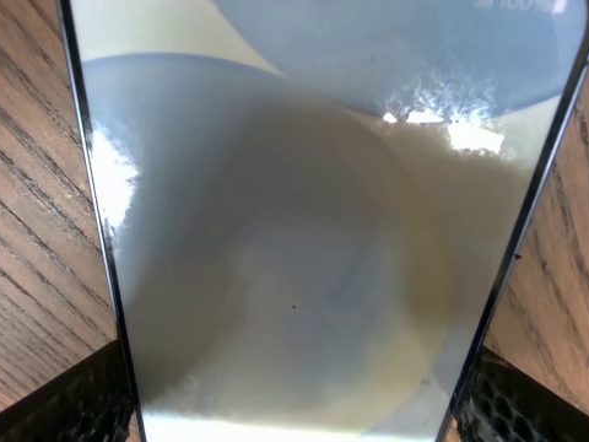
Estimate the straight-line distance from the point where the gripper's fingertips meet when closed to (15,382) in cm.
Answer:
7.4

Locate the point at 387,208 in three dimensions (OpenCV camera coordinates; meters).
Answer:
(0.016, -0.002, 0.070)

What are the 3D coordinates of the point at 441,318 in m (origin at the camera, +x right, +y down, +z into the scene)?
(0.030, 0.020, 0.080)

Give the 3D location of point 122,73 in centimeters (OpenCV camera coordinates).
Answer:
(-2.7, -2.3, 6.3)

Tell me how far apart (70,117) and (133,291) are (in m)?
0.034

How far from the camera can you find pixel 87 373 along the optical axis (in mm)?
76

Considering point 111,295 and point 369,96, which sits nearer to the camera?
point 369,96

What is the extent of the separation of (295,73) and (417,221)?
1.31 inches

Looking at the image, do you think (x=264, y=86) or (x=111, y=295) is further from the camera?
(x=111, y=295)

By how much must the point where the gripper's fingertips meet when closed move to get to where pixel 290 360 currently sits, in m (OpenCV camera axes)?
(-0.002, -0.004, -0.010)

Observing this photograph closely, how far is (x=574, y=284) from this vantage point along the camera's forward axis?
3.28 inches

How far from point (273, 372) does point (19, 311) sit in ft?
0.196

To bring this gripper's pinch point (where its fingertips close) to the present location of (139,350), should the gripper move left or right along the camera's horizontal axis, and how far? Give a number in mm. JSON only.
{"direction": "left", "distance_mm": 34}

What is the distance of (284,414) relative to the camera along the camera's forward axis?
92mm

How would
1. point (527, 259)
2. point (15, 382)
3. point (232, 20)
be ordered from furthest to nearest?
point (15, 382)
point (527, 259)
point (232, 20)

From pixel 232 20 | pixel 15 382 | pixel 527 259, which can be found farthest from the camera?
pixel 15 382

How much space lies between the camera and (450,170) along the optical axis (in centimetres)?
6.7

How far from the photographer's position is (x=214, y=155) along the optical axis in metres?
0.067

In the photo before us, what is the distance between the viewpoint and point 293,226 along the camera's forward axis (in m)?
0.072

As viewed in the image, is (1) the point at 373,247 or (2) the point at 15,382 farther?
(2) the point at 15,382

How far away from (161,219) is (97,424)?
4.3 centimetres

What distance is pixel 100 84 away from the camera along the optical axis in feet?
0.209

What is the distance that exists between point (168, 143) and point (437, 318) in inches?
2.40

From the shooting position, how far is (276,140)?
0.217ft

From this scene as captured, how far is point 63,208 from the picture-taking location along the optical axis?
79 mm

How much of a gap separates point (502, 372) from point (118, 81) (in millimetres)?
87
